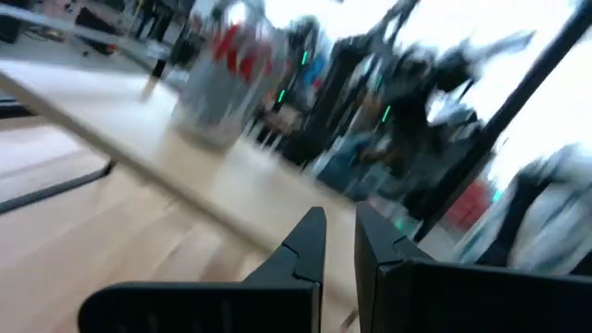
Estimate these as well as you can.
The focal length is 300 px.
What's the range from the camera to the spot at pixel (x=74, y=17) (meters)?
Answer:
Estimated at 3.94 meters.
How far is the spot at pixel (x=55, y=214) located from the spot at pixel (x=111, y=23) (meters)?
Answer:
Close to 5.03 meters.
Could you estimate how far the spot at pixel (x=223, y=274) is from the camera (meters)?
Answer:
The depth is 0.38 meters.
